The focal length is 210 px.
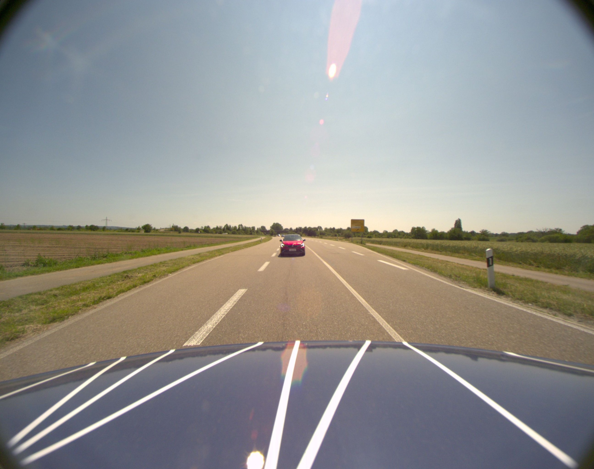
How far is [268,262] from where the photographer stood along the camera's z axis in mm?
12490

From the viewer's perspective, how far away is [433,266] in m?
11.4

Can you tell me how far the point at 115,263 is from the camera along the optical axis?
12.5 meters

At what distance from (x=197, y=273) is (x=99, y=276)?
3.83 meters

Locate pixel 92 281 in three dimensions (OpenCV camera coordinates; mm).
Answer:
(-7819, 1696, 7942)

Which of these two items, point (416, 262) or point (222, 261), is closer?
point (416, 262)

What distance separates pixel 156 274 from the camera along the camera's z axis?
9362 millimetres

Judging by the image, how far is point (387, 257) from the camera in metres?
14.5

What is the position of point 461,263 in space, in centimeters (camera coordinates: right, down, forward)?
(1147, 191, 1467)

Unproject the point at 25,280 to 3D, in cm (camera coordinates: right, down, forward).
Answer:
(-1064, 169, 813)

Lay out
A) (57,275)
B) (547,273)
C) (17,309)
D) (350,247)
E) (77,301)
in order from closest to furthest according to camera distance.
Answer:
(17,309) → (77,301) → (57,275) → (547,273) → (350,247)

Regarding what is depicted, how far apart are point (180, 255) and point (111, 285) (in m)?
10.8

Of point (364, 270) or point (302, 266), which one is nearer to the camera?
point (364, 270)

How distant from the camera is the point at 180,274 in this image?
9289mm

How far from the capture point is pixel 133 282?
25.5ft

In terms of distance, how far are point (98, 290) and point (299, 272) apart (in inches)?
274

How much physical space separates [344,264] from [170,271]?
8.84 meters

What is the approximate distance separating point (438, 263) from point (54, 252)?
34690 millimetres

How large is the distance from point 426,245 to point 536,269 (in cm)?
1550

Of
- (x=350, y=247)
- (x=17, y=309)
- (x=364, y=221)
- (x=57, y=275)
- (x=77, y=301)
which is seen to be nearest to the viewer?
(x=17, y=309)

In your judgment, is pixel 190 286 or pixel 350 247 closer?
pixel 190 286

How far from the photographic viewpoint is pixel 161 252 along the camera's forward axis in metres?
18.1

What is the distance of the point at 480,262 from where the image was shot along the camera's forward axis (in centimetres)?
1611
